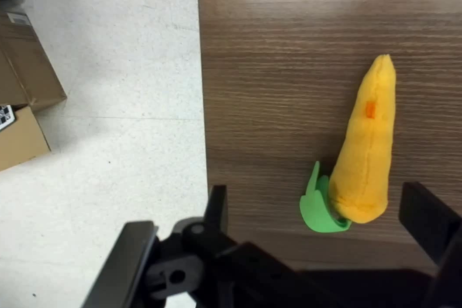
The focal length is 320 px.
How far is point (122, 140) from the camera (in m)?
1.114
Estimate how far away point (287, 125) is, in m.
0.253
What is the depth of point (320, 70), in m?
0.236
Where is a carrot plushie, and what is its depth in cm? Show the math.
Position in the image: (357, 189)
Opposite edges: (355, 222), (368, 71)
Size in the image = √((368 − 355)² + (222 − 71)²) = 152 px
Physical size ≈ 9.8 cm
Depth = focal length × physical size ÷ size in the image = 320 × 9.8 ÷ 152 = 20.6 cm
